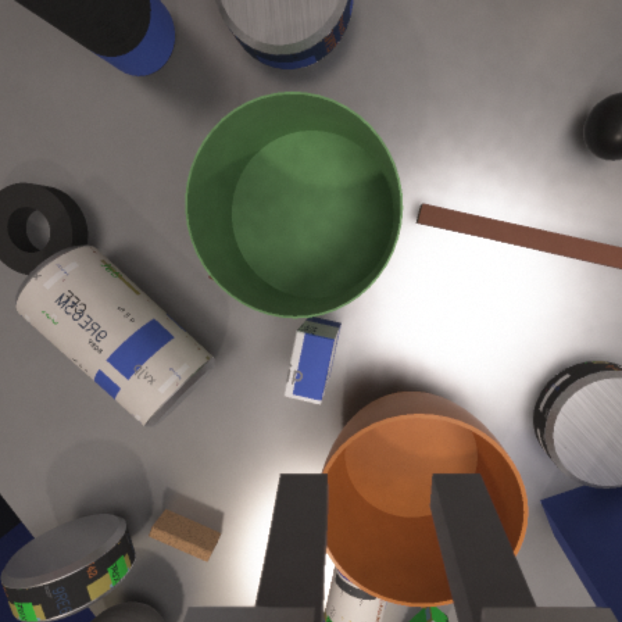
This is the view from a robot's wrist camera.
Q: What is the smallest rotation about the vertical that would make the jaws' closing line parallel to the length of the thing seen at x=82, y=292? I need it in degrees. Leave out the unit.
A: 44
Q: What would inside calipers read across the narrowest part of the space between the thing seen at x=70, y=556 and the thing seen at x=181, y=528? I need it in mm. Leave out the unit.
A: 14
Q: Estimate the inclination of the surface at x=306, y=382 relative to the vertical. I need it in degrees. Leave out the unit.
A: 90
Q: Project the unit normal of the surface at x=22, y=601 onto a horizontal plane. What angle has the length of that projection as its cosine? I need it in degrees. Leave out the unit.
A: 78
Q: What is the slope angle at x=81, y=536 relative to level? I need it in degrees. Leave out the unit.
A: 90
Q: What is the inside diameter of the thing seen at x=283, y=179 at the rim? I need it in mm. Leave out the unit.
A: 118
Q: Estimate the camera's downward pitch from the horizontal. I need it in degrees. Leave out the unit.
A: 79
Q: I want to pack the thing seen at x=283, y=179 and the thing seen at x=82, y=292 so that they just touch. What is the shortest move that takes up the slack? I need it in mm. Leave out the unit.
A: 58
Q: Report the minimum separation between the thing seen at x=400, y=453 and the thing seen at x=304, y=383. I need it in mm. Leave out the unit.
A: 23
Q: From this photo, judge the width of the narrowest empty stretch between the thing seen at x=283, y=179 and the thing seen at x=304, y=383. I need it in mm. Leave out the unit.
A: 12
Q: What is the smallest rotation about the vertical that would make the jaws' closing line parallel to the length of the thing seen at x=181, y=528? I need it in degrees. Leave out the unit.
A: 24
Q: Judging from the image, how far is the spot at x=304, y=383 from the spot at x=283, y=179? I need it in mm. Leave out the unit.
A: 146
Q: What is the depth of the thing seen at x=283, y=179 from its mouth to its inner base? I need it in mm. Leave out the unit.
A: 81
